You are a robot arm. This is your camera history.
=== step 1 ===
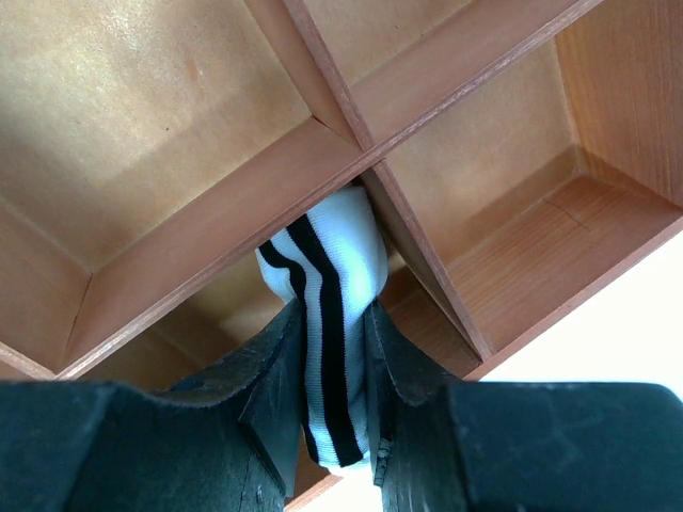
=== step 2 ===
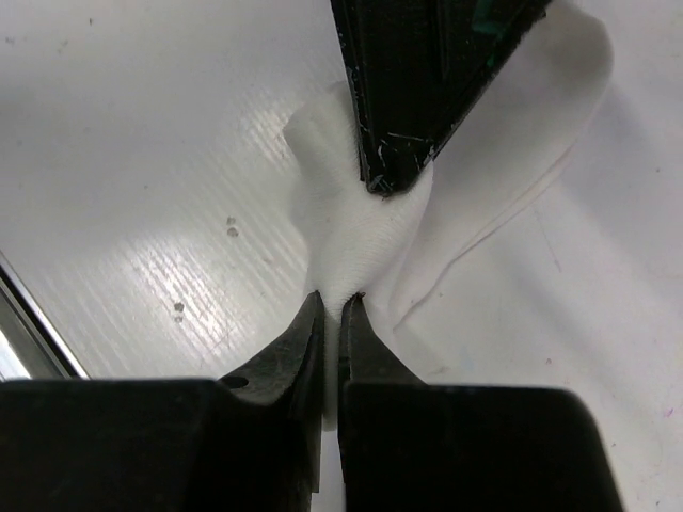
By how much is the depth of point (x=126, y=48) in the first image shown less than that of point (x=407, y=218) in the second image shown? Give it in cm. 4.4 centimetres
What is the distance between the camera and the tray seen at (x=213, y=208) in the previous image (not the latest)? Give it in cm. 10.9 centimetres
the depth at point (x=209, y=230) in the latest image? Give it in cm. 18.2 centimetres
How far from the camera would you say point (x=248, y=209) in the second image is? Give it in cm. 18.5 centimetres
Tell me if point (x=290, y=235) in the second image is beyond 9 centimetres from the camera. yes
